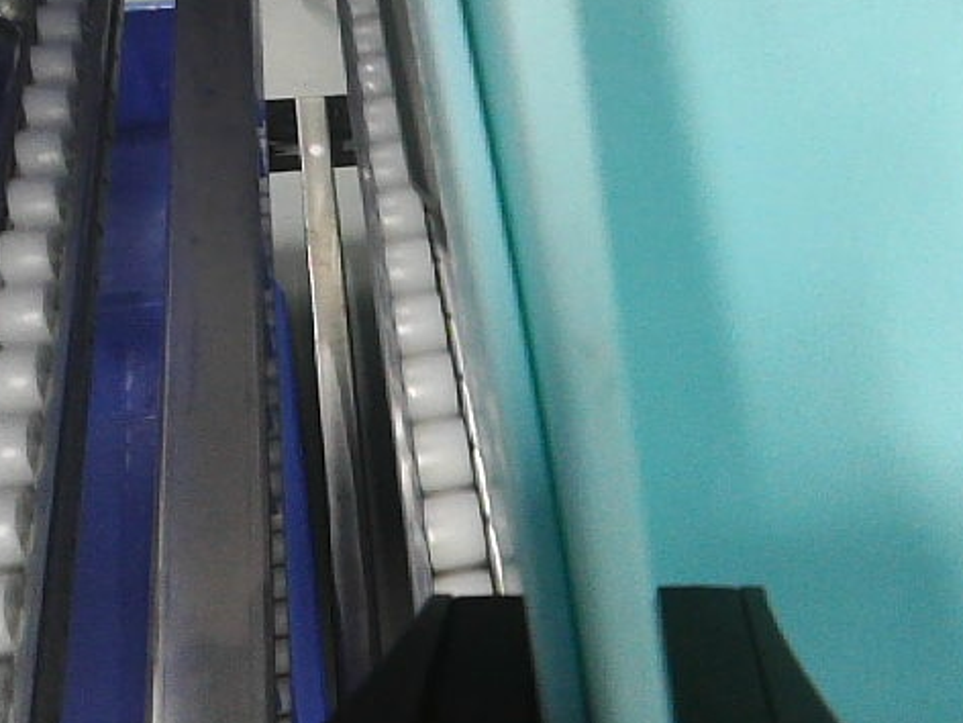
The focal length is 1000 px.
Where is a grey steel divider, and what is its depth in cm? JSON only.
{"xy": [209, 650], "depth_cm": 33.1}
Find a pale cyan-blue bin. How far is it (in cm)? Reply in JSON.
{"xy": [853, 225], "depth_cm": 21.2}
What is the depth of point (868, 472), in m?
0.208
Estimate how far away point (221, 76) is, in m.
0.509
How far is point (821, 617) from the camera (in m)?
0.210
